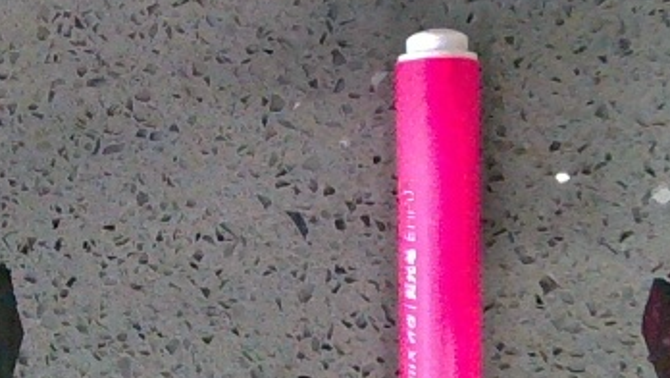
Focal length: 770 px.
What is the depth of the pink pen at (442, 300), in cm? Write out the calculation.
Real span: about 1.5 cm
Opposite edges: (399, 300), (480, 300)
Span in pixels = 480 - 399 = 81 px
Depth = focal length * real span / span in pixels = 770 * 1.5 / 81 = 14.3 cm
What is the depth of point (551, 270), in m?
0.148
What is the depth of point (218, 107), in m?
0.160
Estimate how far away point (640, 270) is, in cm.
14.5
